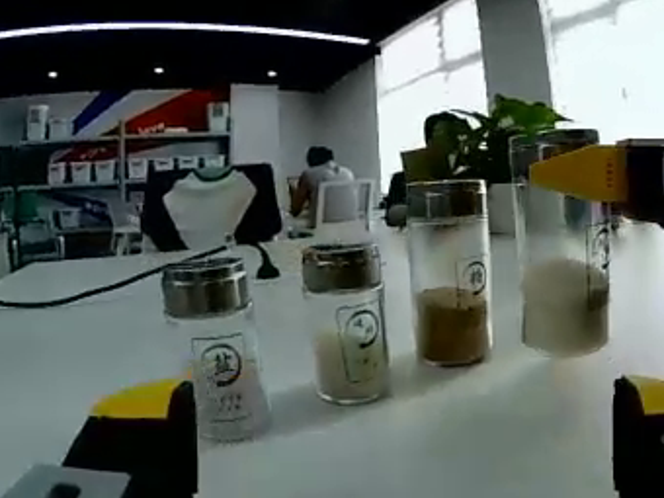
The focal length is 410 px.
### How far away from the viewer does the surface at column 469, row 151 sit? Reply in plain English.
About 97.7 cm.

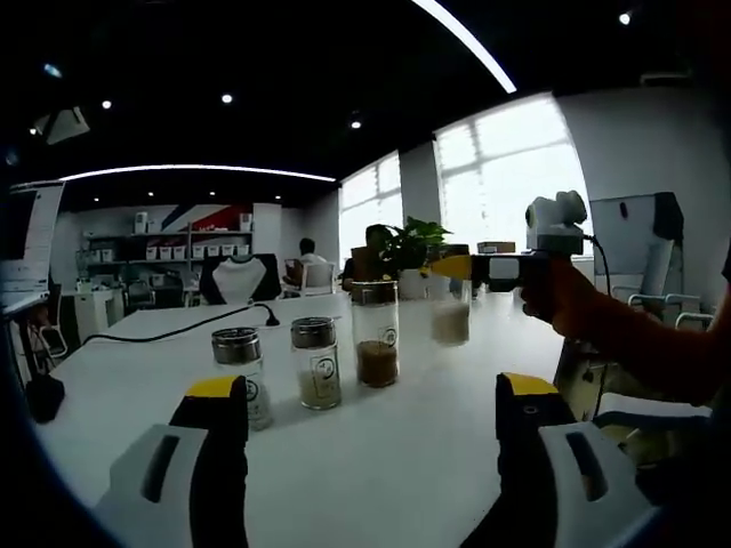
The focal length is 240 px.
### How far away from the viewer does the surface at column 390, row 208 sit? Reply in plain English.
About 347.4 cm.

